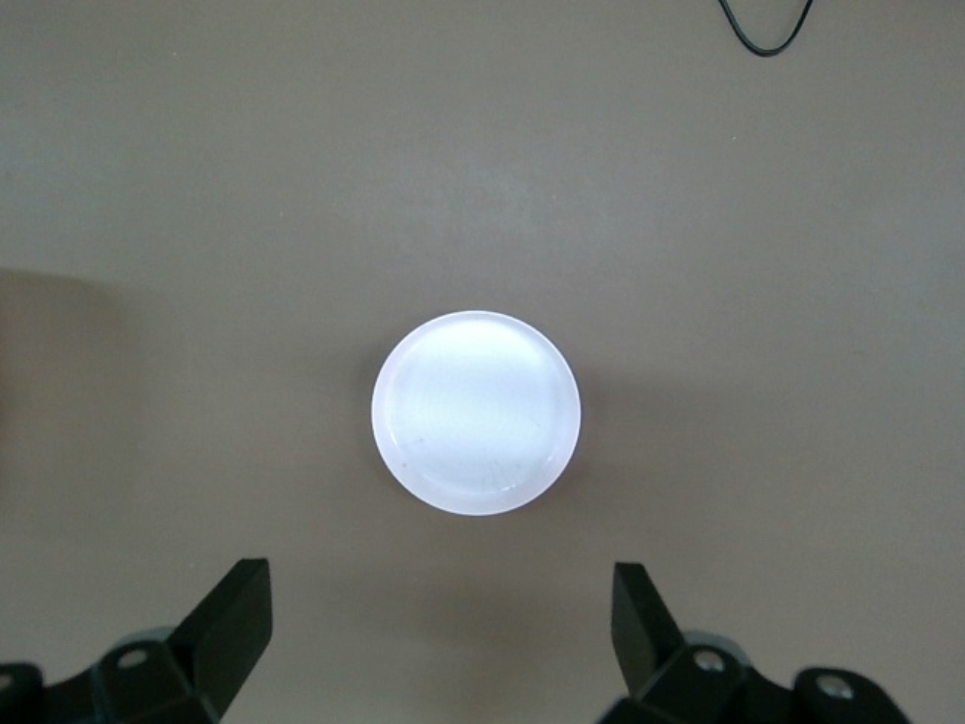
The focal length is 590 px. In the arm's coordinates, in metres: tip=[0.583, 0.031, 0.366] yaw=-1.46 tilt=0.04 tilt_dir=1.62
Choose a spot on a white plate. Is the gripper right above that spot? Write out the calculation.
White plate: pixel (477, 395)
Spot straight below the gripper: (488, 384)
Error right in the image ≈ -0.010 m
Error up in the image ≈ -0.011 m
Image right, in the arm's axes = (cos(yaw), sin(yaw)) = (cos(-1.46), sin(-1.46)) = (0.111, -0.994)
Image up, in the arm's axes = (-sin(yaw), cos(yaw)) = (0.994, 0.111)
Move = error right × image right + error up × image up = -0.010 × (0.111, -0.994) + (-0.011) × (0.994, 0.111) = (-0.012, 0.009) m
Target = tip + move = (0.583, 0.031) + (-0.012, 0.009) = (0.571, 0.040) m
Distance to move = √((-0.012)² + 0.009²) = 0.015 m
Lined up (within 0.02 m)? 0.015 < 0.02, so yes
